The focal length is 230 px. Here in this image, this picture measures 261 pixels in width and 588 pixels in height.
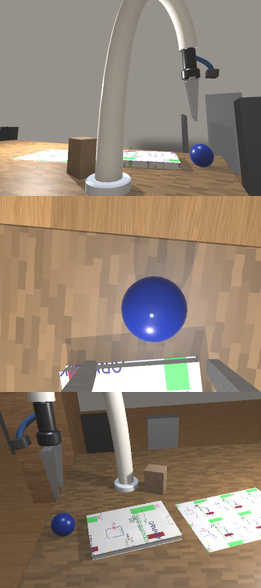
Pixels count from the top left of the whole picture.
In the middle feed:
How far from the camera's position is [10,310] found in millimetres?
297

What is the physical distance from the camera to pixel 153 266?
26.2 cm

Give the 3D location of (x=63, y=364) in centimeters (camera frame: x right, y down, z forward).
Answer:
(-8.5, 9.0, 29.3)

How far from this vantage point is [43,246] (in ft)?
0.92

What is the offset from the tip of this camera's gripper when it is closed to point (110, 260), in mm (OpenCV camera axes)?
(-35, -80, 139)

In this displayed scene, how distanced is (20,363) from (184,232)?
0.86 meters

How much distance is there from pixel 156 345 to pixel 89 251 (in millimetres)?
137

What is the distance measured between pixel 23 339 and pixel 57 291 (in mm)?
79

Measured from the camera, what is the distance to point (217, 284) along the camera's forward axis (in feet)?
0.83

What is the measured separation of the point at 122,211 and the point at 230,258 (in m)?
0.86

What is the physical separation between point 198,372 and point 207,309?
0.07 meters

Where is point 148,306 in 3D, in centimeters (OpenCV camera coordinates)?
(1.6, 1.1, 20.1)

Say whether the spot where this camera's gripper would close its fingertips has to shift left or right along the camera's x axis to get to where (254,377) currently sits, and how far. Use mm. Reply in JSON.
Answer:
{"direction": "right", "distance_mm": 130}

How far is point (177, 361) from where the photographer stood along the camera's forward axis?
0.856 ft

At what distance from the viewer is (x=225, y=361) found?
0.855 feet

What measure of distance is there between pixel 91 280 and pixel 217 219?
0.86 meters

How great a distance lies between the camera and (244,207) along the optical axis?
0.94m

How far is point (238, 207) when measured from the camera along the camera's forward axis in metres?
0.95

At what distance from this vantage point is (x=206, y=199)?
3.162 feet

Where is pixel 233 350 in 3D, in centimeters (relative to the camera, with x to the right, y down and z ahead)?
(11.8, 6.4, 25.8)
